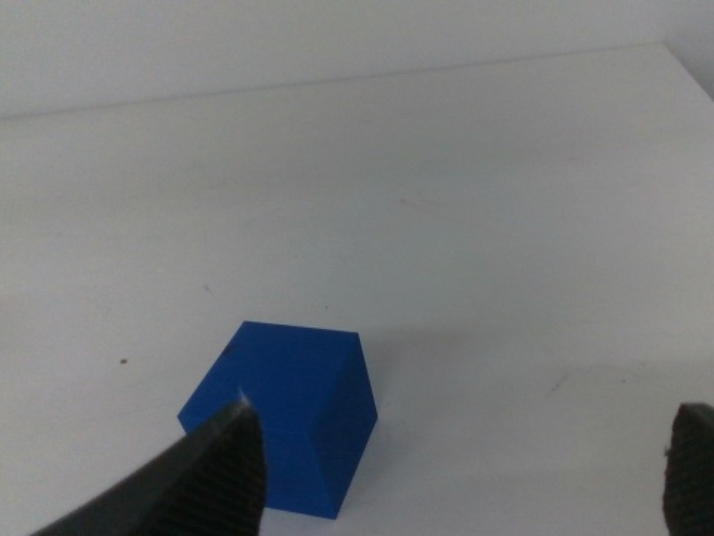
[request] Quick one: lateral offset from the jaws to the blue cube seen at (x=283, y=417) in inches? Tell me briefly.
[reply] Roughly 2.2 inches left for the blue cube seen at (x=283, y=417).
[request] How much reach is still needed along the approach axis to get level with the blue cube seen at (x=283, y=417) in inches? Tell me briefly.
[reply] 3.6 inches or so.
